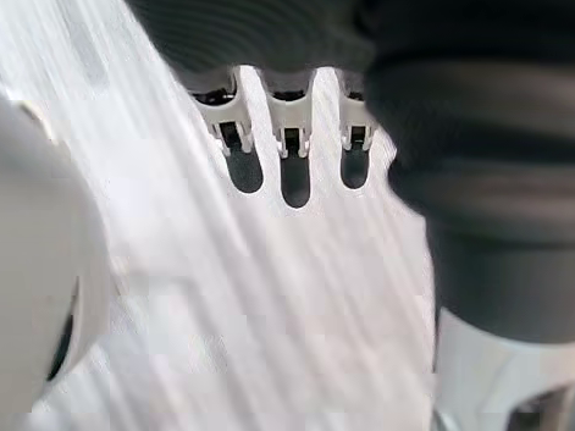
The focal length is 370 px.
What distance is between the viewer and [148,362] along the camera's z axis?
0.550m

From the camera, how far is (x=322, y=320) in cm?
68.4

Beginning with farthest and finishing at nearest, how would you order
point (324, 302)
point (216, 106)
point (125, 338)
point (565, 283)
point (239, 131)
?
point (324, 302)
point (125, 338)
point (239, 131)
point (216, 106)
point (565, 283)

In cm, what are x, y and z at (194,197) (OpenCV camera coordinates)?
(-15.7, -2.9, 64.8)

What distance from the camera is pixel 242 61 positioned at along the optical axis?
8.2 centimetres

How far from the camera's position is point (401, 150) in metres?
0.066

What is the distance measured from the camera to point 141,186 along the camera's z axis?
2.019 feet

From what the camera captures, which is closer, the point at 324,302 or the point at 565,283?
the point at 565,283

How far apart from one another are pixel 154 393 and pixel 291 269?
0.298 meters

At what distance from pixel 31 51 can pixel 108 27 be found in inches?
4.79

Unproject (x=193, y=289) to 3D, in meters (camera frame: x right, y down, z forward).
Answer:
(-0.153, 0.124, 0.607)

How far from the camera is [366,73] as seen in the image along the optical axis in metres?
0.069

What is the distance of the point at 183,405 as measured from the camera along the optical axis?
0.552m

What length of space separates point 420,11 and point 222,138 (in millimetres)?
116

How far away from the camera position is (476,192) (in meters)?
0.056

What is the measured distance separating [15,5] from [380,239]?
0.727 m

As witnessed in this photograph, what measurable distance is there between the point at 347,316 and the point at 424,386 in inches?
9.63

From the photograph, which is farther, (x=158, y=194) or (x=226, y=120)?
(x=158, y=194)

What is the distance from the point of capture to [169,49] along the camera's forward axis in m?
0.080

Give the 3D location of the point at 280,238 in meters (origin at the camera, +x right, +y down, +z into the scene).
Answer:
(-0.013, 0.046, 0.693)

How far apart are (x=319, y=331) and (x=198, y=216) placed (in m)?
0.304

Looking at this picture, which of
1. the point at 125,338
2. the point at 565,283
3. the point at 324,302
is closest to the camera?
the point at 565,283

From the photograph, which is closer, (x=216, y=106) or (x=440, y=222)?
(x=440, y=222)
